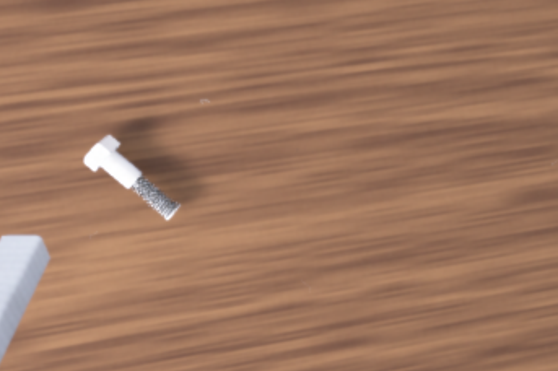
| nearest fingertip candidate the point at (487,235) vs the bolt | the bolt |
